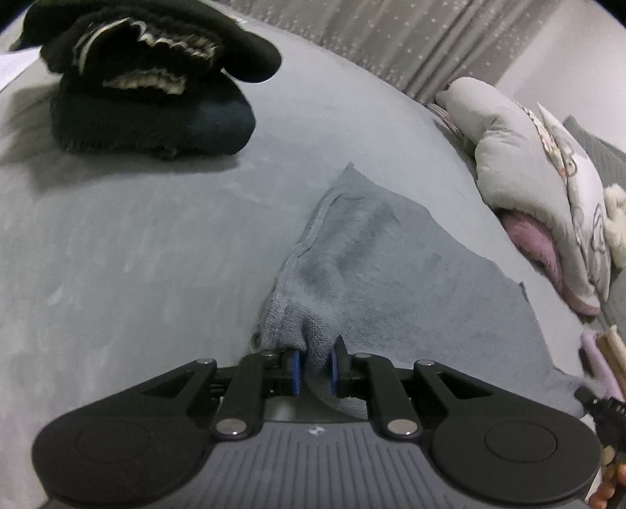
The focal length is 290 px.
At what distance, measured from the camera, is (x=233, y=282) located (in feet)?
0.60

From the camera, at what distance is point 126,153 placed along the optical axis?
0.20 metres

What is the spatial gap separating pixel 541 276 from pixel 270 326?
2.394ft

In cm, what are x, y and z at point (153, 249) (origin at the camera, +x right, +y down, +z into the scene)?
(-10.4, -1.4, 16.6)

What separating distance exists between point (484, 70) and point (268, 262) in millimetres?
2675

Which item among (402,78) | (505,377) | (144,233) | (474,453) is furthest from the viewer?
(402,78)

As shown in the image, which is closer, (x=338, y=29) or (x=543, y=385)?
(x=543, y=385)

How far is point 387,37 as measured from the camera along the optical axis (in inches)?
65.83

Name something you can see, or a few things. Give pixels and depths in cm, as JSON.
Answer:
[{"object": "towel", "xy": [391, 266], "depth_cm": 25.4}]

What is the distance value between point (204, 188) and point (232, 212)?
3.3 cm

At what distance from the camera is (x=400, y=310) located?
9.01 inches

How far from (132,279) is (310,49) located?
1156 mm

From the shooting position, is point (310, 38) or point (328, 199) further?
point (310, 38)

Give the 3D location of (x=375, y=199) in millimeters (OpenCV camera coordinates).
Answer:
(61, -74, 290)

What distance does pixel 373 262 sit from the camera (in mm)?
242

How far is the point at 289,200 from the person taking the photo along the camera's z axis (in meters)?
0.26

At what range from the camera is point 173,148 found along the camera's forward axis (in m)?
0.21

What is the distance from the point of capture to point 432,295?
266 millimetres
